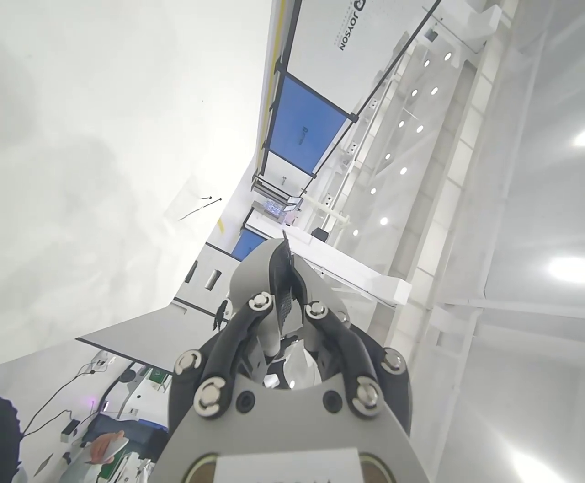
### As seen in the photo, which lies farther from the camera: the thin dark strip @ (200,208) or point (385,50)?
point (385,50)

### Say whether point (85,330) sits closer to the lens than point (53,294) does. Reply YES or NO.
NO

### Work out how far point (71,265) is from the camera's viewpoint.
approx. 22.5cm

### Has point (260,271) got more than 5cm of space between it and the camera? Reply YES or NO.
YES

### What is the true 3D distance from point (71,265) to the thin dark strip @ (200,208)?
approx. 29.7cm

